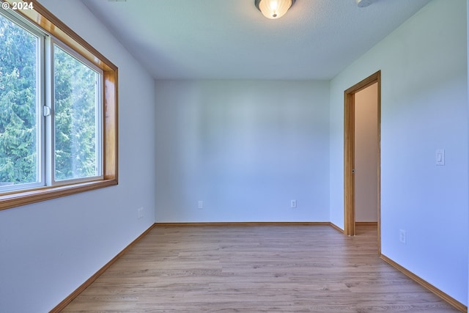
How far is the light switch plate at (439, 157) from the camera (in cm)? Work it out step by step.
Edges: (440, 149), (440, 165)
Physical size ≈ 13.1 cm
Apparent size = 165 − 149 = 16 px
Focal length ≈ 210 px
Distance = focal length × physical size / apparent size = 210 × 13.1 / 16 = 171.9 cm
